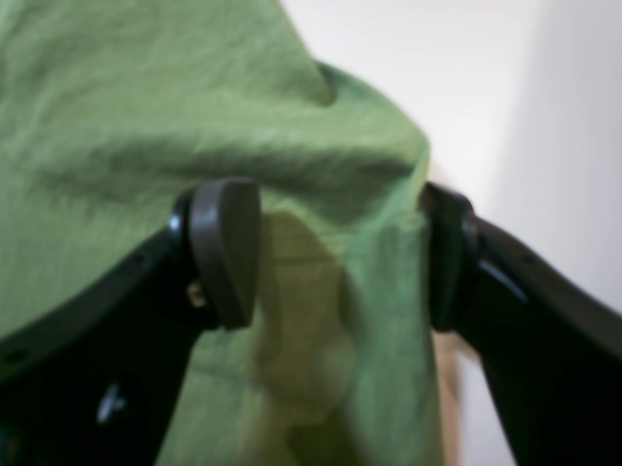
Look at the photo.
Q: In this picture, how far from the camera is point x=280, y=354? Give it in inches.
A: I'd estimate 4.3in.
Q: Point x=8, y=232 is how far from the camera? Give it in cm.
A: Looks like 11.9cm.
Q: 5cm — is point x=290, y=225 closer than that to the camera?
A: No
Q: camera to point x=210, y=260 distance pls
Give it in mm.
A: Looks like 80mm.
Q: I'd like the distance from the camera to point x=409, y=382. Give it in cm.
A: Its depth is about 10.0cm.
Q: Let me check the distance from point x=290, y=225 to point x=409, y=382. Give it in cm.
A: I get 5.8cm.
